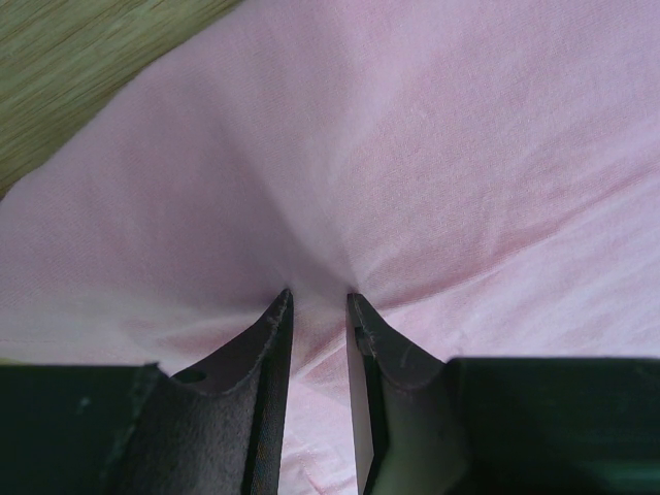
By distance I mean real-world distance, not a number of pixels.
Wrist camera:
Query: distance between the point at (265,202) and the point at (470,260)?
Result: approximately 7.8 centimetres
Query: distance between the point at (287,109) and the point at (330,290)?
Result: approximately 6.7 centimetres
Query: distance between the point at (78,124) and the point at (568,150)?
Result: approximately 14.9 centimetres
Query: Who's farther from the camera here, the point at (78,124) or the point at (470,260)?
Result: the point at (470,260)
